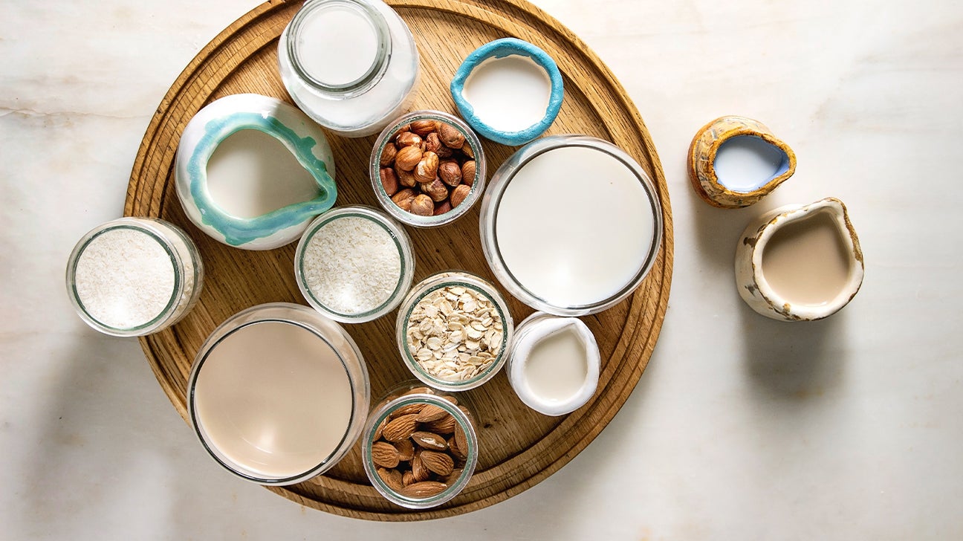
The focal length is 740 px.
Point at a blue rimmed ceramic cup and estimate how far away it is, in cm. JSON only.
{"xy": [273, 126], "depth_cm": 39.6}
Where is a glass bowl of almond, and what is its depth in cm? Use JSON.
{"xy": [419, 446], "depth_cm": 42.1}
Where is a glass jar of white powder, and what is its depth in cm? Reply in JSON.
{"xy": [134, 276], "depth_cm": 40.9}
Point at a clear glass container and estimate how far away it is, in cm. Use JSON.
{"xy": [571, 224], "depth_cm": 40.8}
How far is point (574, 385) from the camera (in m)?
0.420
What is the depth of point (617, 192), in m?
0.407
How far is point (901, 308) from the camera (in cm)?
53.9
